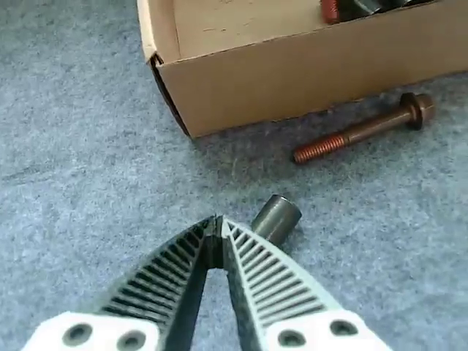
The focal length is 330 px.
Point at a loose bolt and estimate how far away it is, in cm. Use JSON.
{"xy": [362, 131], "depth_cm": 17.2}
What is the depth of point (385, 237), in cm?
15.6
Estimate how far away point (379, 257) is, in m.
0.152
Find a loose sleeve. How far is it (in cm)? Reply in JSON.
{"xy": [277, 218], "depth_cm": 15.3}
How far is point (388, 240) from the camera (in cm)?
15.5
